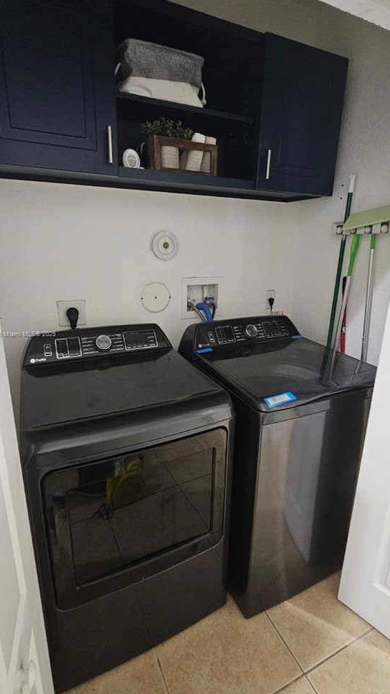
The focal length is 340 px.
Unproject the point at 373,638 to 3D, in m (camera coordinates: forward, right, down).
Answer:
(1.36, 0.69, 1.12)

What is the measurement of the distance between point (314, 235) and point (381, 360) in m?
0.95

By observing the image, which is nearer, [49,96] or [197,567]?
[49,96]

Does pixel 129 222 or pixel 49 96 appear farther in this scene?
pixel 129 222

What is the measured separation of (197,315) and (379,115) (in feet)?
3.90

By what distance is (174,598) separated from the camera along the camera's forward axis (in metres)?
1.27

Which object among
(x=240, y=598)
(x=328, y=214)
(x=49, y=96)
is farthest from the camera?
(x=328, y=214)

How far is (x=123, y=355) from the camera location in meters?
1.47

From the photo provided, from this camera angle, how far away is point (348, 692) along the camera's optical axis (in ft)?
3.94

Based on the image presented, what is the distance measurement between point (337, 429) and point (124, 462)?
80 cm

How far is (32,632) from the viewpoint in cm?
74

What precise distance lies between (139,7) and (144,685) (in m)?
2.28

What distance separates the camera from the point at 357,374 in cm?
137

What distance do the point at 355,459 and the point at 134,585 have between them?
3.09 feet

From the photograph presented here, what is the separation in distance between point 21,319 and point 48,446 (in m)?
0.74

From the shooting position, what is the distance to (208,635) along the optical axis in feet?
4.45

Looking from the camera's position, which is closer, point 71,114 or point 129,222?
point 71,114

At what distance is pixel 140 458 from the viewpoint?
1014mm

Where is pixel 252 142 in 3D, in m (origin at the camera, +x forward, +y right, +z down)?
(1.38, 0.24, -0.85)

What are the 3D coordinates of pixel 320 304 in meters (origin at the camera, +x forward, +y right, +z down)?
(1.87, 0.69, -0.24)

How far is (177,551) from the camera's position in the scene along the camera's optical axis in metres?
1.20

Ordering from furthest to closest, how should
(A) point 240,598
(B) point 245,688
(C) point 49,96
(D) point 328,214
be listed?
(D) point 328,214, (A) point 240,598, (B) point 245,688, (C) point 49,96

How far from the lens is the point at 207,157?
1349 mm
